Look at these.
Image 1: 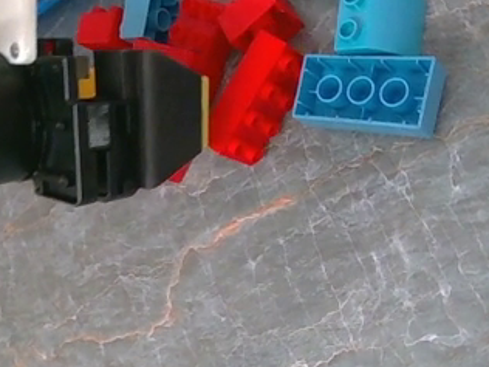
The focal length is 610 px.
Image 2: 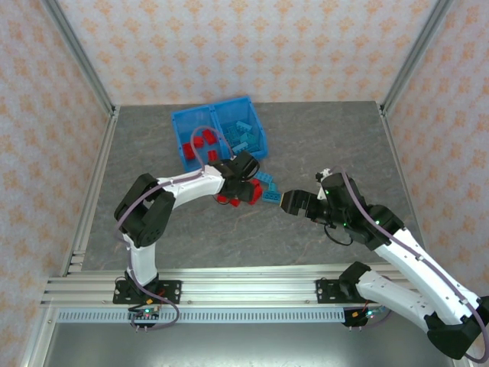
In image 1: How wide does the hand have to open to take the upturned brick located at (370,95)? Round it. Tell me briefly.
The upturned brick located at (370,95): about 3 centimetres.

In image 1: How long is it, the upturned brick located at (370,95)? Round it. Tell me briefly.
7 centimetres or so.

